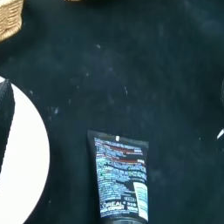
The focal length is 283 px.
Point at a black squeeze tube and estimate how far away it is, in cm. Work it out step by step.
Location: (119, 187)
Edges: (97, 189), (146, 189)
Size in the image = 146 - 97 = 49 px
Physical size ≈ 5.0 cm
Depth = focal length * physical size / size in the image = 283 * 5.0 / 49 = 28.9 cm
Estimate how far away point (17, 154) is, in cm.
26.6
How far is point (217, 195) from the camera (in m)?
0.337
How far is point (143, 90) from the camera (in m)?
0.375
